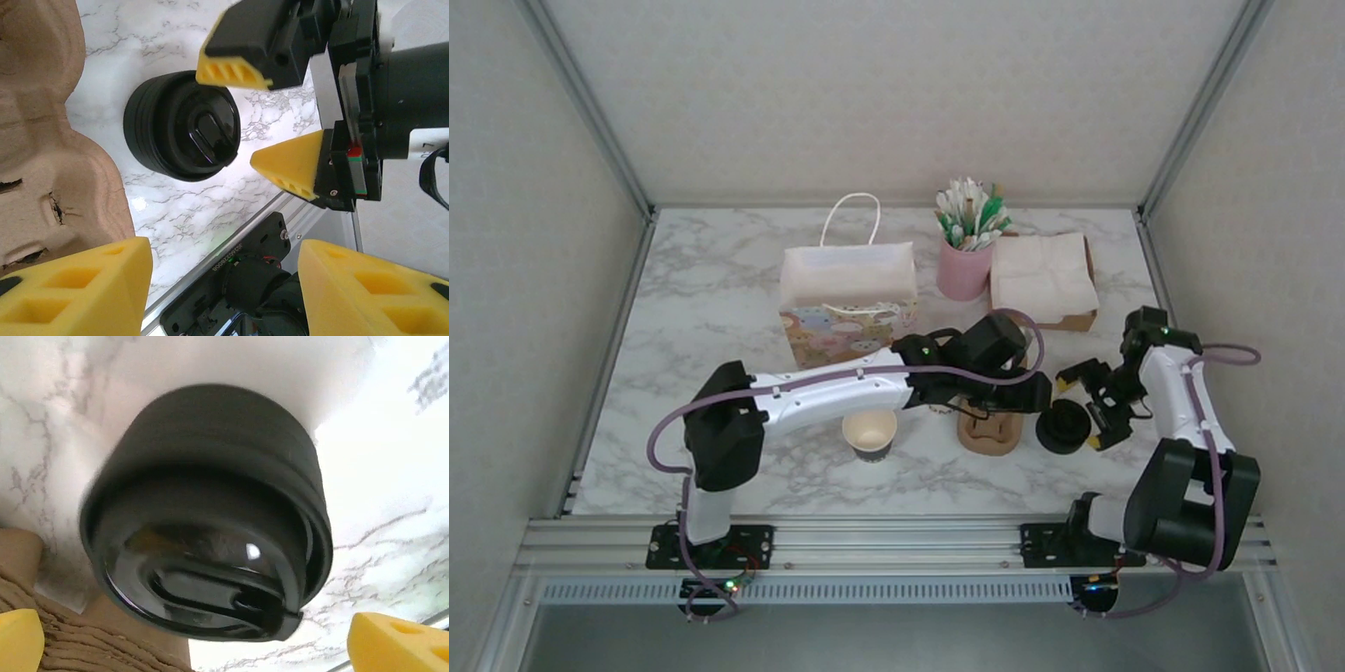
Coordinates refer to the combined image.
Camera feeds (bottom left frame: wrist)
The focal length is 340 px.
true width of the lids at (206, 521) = 2.6 in.
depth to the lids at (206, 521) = 3.6 in.
